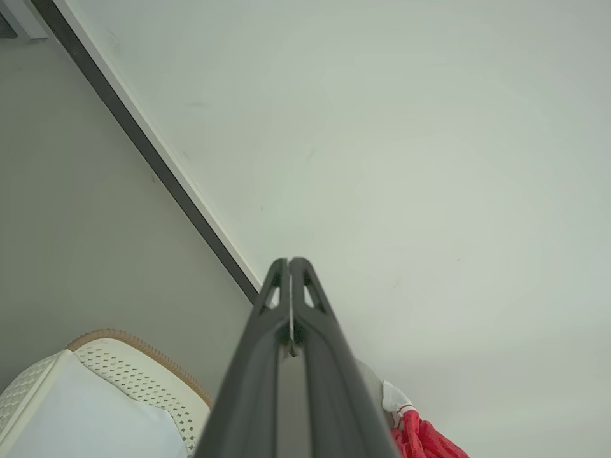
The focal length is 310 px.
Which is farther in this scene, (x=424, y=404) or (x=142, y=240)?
(x=424, y=404)

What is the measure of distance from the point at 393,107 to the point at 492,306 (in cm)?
62.9

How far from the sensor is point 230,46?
609mm

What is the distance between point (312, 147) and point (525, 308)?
74.1 centimetres

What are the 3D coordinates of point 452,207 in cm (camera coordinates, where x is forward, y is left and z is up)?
(74.5, -34.2, 4.9)

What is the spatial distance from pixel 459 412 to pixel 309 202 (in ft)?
3.423

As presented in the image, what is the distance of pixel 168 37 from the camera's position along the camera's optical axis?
1.990 ft

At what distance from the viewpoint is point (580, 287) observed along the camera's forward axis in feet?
2.700

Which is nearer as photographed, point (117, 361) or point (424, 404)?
point (117, 361)

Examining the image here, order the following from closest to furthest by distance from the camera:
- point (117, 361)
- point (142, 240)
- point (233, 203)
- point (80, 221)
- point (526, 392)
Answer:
point (117, 361) < point (80, 221) < point (142, 240) < point (233, 203) < point (526, 392)

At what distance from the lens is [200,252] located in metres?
0.818

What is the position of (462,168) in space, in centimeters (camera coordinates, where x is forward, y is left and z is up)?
(69.7, -34.0, 13.1)

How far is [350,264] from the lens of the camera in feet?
2.813

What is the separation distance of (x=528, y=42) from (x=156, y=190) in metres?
0.817

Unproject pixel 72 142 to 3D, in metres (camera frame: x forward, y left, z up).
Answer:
(0.569, 0.452, 0.170)

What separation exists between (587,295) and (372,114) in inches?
29.93

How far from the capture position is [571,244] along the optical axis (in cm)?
76.5

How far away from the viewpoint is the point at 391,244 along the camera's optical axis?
0.813m

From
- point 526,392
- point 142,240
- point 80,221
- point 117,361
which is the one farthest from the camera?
point 526,392

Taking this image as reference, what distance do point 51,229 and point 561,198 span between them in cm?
101.7

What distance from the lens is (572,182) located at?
2.259 ft

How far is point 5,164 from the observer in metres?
0.443

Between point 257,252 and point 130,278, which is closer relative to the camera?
point 130,278
